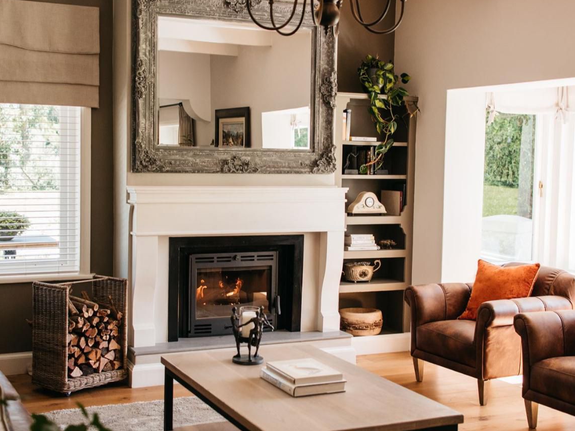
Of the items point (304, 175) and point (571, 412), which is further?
point (304, 175)

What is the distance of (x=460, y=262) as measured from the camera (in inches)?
234

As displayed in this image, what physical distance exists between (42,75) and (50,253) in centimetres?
119

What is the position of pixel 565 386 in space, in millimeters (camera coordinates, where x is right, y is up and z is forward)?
(1388, -853, 3964)

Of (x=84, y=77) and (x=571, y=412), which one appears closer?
(x=571, y=412)

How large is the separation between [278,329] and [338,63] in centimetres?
209

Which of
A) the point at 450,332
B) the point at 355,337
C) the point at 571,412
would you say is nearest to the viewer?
the point at 571,412

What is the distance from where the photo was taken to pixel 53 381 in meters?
4.68

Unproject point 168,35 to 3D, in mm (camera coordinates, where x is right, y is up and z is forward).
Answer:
(-774, 1177, 5084)

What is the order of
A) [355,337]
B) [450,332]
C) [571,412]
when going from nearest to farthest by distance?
[571,412] → [450,332] → [355,337]

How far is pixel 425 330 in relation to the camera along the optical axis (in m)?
5.03

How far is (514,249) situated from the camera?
6.92 metres

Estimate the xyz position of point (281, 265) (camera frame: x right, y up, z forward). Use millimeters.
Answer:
(-44, -356, 5617)

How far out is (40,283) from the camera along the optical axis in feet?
15.5

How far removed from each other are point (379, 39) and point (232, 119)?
165cm

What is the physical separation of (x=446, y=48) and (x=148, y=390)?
127 inches

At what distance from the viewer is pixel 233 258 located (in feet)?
17.6

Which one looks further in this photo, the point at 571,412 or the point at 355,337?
the point at 355,337

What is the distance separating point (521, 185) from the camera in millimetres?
6894

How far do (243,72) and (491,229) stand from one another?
287 centimetres

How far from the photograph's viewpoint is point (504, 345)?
4650mm

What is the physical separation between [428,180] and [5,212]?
121 inches

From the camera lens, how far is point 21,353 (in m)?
5.17
